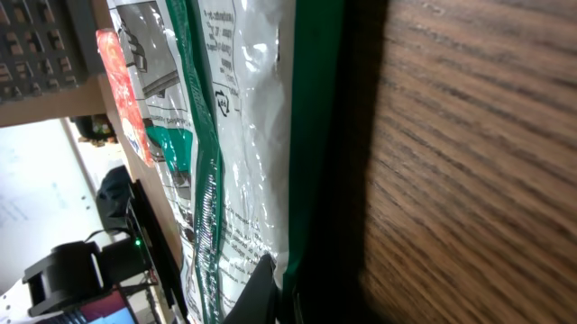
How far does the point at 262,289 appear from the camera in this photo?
6.9 cm

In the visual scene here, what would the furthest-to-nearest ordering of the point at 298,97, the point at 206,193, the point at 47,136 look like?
the point at 47,136 > the point at 206,193 > the point at 298,97

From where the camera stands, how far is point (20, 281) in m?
0.396

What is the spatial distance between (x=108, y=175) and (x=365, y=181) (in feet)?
8.865

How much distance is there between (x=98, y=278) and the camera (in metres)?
0.417

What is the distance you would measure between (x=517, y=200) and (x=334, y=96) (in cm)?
3.7

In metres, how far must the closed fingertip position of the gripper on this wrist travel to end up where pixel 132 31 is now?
0.110

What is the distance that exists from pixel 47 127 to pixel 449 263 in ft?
9.270

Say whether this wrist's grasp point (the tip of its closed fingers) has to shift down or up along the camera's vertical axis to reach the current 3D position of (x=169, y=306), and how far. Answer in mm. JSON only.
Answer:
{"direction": "down", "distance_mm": 165}

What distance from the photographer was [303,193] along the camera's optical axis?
70 mm

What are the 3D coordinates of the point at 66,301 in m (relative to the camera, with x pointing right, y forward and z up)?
(-0.282, 0.371, -0.180)

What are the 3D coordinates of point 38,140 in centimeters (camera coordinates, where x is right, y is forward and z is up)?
(-186.4, 217.9, 15.3)

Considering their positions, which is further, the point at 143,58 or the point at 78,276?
the point at 78,276

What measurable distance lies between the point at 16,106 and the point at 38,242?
7.478ft

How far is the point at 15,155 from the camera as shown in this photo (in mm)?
2132

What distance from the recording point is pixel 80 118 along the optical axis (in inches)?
63.18

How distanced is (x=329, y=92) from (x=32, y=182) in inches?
115.89

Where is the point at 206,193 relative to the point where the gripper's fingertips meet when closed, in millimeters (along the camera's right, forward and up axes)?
(-32, 23, 22)

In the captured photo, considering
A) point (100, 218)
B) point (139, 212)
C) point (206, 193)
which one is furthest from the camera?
point (100, 218)

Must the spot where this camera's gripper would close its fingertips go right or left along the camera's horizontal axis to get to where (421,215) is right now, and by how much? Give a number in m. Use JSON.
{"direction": "right", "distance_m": 0.025}

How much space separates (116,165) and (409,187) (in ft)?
9.053

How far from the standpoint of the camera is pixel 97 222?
258.6 centimetres

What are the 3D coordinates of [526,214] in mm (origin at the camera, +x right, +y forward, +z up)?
(32, 38, -7)

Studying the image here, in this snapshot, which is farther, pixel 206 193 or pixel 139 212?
pixel 139 212

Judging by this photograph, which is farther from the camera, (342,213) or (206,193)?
(206,193)

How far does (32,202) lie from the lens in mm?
2276

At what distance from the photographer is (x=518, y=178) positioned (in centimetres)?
3.8
